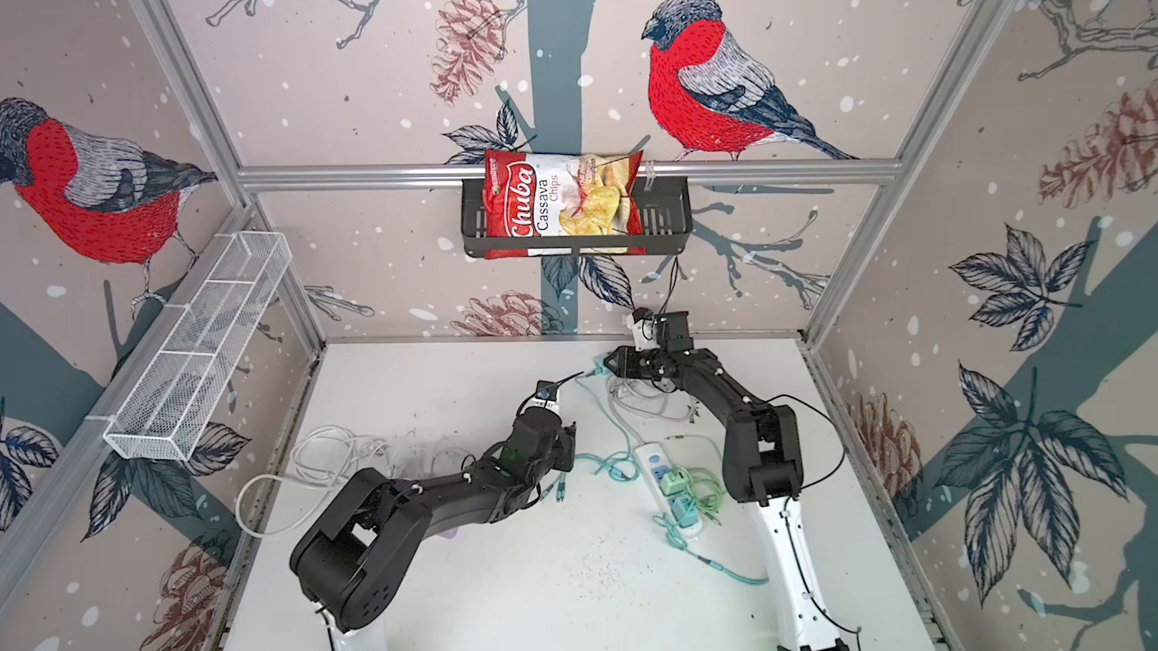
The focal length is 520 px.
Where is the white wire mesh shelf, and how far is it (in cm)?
(199, 344), 80.7 cm
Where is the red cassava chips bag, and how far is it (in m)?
(526, 193), 0.907 m
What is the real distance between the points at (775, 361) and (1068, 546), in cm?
62.5
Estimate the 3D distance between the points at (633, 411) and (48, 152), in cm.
98.6
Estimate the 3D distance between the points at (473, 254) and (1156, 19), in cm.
89.7
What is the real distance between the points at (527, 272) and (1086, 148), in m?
0.877
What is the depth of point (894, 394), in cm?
98.3
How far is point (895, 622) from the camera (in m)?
0.819
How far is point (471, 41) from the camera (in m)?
0.836
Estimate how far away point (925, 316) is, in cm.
93.7
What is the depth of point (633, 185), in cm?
93.1
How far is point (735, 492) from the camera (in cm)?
74.1
